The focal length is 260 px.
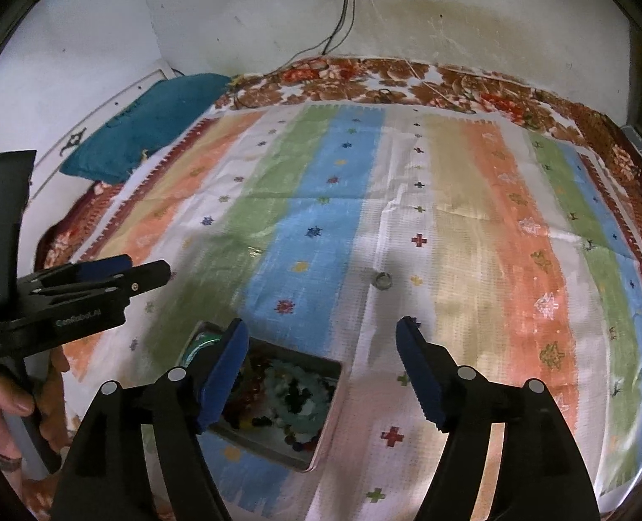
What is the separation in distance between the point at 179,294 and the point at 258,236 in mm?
138

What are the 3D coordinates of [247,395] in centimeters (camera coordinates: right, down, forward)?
(-7.2, 13.3, 22.2)

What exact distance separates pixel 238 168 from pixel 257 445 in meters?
0.470

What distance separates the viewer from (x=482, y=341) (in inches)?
8.73

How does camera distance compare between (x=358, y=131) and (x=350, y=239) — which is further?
(x=358, y=131)

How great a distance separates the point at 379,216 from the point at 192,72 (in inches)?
46.24

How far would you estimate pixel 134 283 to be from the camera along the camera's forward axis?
0.128 meters

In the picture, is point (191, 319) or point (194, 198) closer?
point (191, 319)

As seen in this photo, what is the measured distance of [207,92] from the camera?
73.2cm

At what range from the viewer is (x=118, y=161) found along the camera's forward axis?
54.7cm

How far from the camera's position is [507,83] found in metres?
0.542

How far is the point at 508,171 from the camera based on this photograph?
379 mm

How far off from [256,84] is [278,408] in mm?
984

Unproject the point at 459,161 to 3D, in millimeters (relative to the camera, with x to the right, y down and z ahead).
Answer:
(254, -183, 400)

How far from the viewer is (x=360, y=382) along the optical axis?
222 millimetres

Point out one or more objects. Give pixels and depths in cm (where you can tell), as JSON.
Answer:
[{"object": "open metal box", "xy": [327, 426], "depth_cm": 15.4}, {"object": "striped mat", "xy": [474, 187], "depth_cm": 35.4}, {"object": "small silvery ring", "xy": [382, 280]}]

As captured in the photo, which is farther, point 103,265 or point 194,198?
point 194,198

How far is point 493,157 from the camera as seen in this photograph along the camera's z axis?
40.9cm
